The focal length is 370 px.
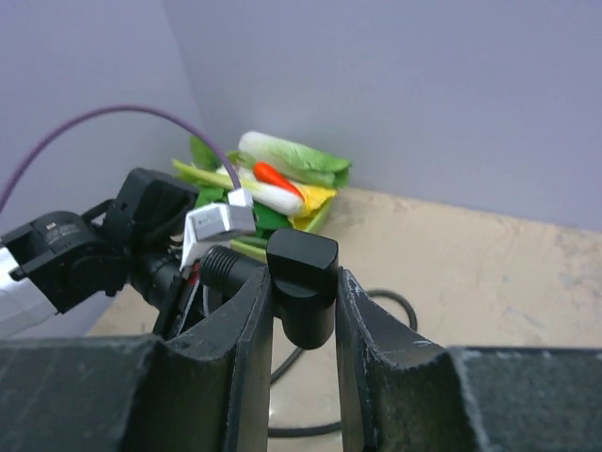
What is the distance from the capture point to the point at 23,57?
0.587 m

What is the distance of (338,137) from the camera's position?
2.841 feet

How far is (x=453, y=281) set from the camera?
736mm

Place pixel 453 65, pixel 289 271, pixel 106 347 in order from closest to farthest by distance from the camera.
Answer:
1. pixel 106 347
2. pixel 289 271
3. pixel 453 65

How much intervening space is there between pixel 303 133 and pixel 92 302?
23.77 inches

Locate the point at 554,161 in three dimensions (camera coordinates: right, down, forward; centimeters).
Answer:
(47.5, -13.5, 70.7)

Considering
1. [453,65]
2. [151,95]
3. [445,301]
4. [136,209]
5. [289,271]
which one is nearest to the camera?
[289,271]

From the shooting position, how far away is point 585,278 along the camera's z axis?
0.701 meters

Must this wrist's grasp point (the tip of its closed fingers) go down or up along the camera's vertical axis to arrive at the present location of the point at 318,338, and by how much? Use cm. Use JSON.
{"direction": "down", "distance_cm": 2.3}

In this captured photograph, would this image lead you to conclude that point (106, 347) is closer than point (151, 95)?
Yes

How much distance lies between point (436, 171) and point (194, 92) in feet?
2.066

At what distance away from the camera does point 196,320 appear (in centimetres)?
33.1

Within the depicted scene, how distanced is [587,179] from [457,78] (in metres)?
0.323

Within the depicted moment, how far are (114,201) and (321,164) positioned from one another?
1.675 ft

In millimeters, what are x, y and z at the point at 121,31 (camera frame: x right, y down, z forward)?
(-373, -399, 730)

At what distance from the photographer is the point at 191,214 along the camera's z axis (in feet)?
1.073

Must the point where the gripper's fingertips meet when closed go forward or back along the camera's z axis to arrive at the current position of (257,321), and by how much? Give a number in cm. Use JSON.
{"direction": "back", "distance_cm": 5.8}

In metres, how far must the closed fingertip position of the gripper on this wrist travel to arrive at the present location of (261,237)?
0.623

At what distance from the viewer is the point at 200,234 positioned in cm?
32.0

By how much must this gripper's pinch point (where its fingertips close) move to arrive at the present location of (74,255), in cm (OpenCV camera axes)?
(-19.4, 0.2, 15.7)

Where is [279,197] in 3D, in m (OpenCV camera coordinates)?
(-0.059, -0.071, 0.764)

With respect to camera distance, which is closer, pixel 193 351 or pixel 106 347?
pixel 106 347

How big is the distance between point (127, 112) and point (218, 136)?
0.899 ft

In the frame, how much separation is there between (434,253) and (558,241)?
0.845ft

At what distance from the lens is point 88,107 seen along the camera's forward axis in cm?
70.0

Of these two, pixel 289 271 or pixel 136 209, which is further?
pixel 136 209

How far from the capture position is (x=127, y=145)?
31.42 inches
